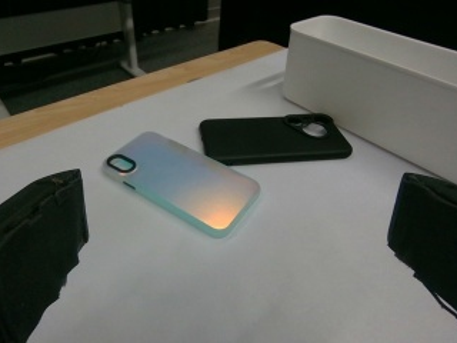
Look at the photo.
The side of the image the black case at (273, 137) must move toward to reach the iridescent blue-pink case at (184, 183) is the left.
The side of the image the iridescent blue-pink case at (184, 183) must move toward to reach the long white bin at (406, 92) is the right.
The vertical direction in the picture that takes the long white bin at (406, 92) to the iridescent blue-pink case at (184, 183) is down.
